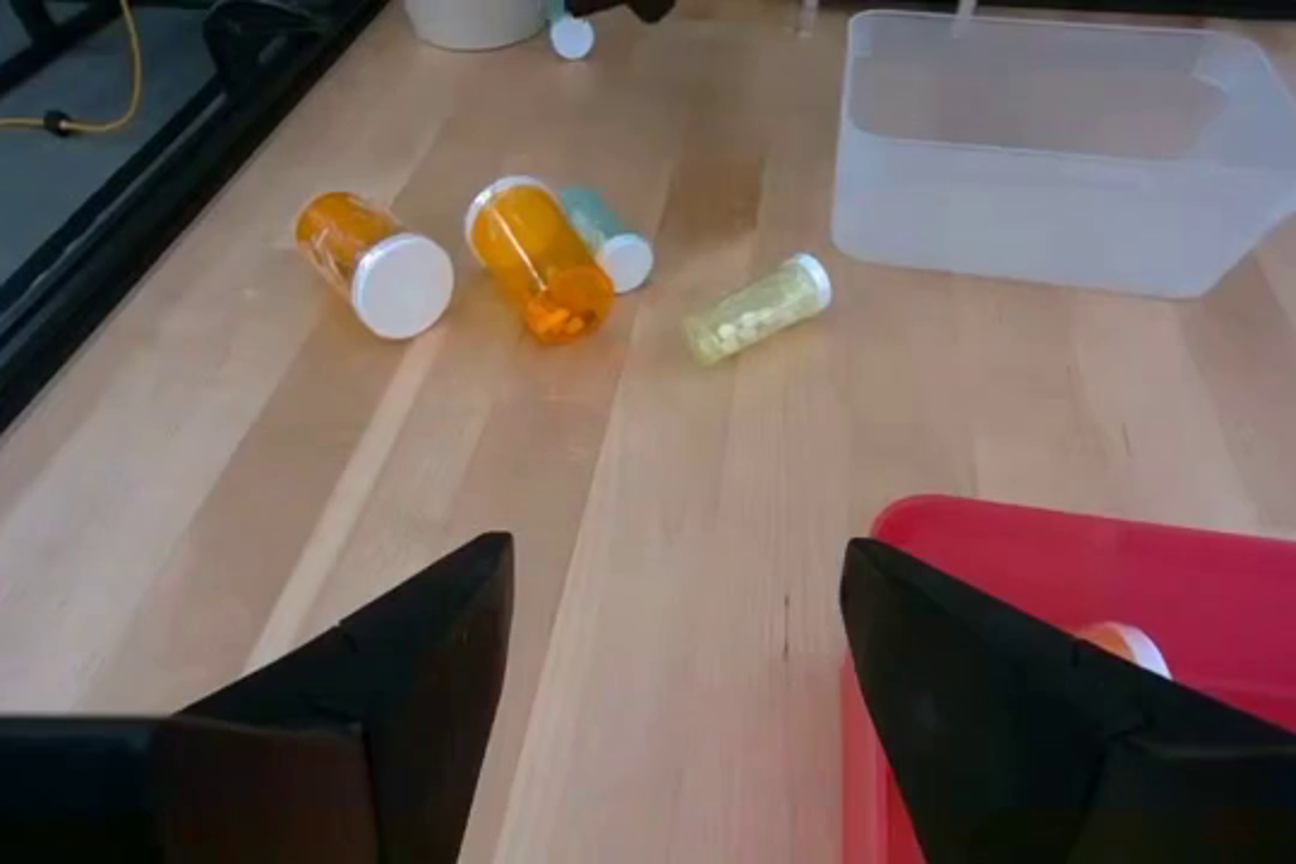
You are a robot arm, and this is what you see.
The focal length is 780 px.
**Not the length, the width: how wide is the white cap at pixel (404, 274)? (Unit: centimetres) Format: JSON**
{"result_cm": 4.4}

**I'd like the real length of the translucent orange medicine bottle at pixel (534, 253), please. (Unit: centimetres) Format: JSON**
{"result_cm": 7.7}

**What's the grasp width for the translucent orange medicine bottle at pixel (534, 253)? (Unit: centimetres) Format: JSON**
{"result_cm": 4.0}

